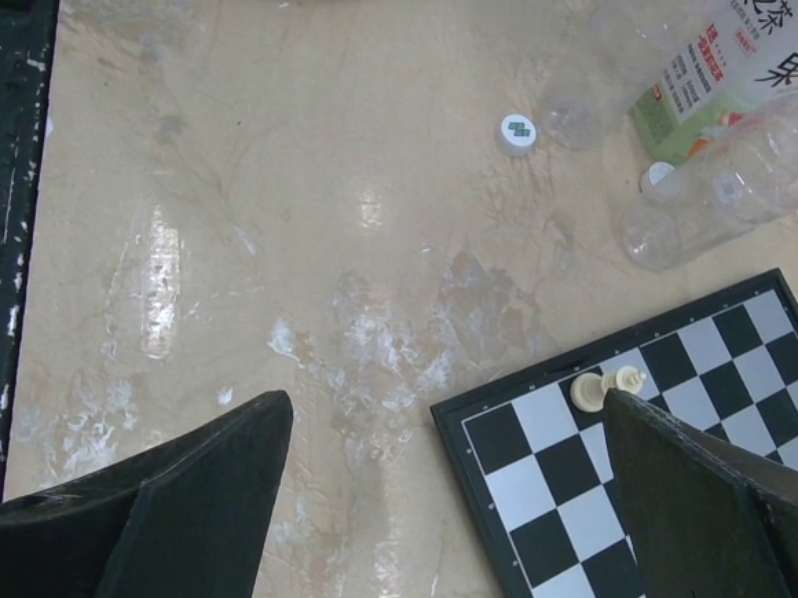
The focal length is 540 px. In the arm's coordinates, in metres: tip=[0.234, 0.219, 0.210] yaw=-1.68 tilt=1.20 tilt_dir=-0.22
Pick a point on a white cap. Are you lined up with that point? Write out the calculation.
White cap: pixel (518, 134)
Where the gripper would land, going straight down: (360, 460)
Gap right in the picture: about 0.106 m
Gap up in the picture: about 0.246 m
Picture right, in the arm's axes = (cos(yaw), sin(yaw)) = (cos(-1.68), sin(-1.68)) = (-0.109, -0.994)
Picture up, in the arm's axes = (-sin(yaw), cos(yaw)) = (0.994, -0.109)
Move = gap right * picture right + gap up * picture up = 0.106 * (-0.109, -0.994) + 0.246 * (0.994, -0.109) = (0.233, -0.132) m
New position = tip + move = (0.234, 0.219) + (0.233, -0.132) = (0.467, 0.087) m
Distance to move = sqrt(0.233^2 + (-0.132)^2) = 0.268 m
Lined up (within 0.02 m)? 0.268 >= 0.02, so no
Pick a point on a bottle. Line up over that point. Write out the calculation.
Bottle: pixel (795, 150)
Where the gripper would land, going straight down: (360, 460)
Gap right in the picture: about 0.205 m
Gap up in the picture: about 0.154 m
Picture right, in the arm's axes = (cos(yaw), sin(yaw)) = (cos(-1.68), sin(-1.68)) = (-0.109, -0.994)
Picture up, in the arm's axes = (-sin(yaw), cos(yaw)) = (0.994, -0.109)
Move = gap right * picture right + gap up * picture up = 0.205 * (-0.109, -0.994) + 0.154 * (0.994, -0.109) = (0.131, -0.221) m
New position = tip + move = (0.234, 0.219) + (0.131, -0.221) = (0.365, -0.002) m
Distance to move = sqrt(0.131^2 + (-0.221)^2) = 0.257 m
Lined up before moving (within 0.02 m)? 0.257 >= 0.02, so no
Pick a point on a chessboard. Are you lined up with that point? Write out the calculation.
Chessboard: pixel (735, 364)
Where the gripper would land, going straight down: (360, 460)
Gap right in the picture: about 0.272 m
Gap up in the picture: about 0.074 m
Picture right, in the arm's axes = (cos(yaw), sin(yaw)) = (cos(-1.68), sin(-1.68)) = (-0.109, -0.994)
Picture up, in the arm's axes = (-sin(yaw), cos(yaw)) = (0.994, -0.109)
Move = gap right * picture right + gap up * picture up = 0.272 * (-0.109, -0.994) + 0.074 * (0.994, -0.109) = (0.044, -0.278) m
New position = tip + move = (0.234, 0.219) + (0.044, -0.278) = (0.278, -0.059) m
Distance to move = sqrt(0.044^2 + (-0.278)^2) = 0.281 m
Lined up (within 0.02 m)? 0.281 >= 0.02, so no
